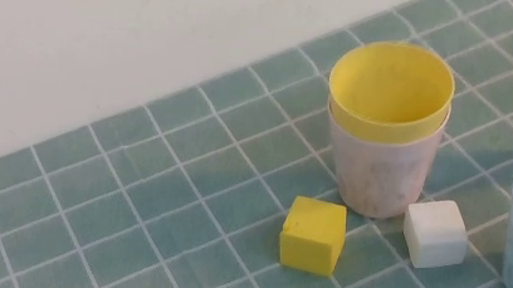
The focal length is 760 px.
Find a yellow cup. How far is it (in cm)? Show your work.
Position in the image: (391, 89)
Endpoints: (331, 93), (453, 93)
Size in the image = 453 - 331 = 122 px
True size ≈ 7.7 cm
Depth = focal length · true size / size in the image = 760 · 7.7 / 122 = 48.0 cm
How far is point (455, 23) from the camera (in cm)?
69.2
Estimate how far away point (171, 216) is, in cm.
56.8
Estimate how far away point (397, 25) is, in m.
0.70
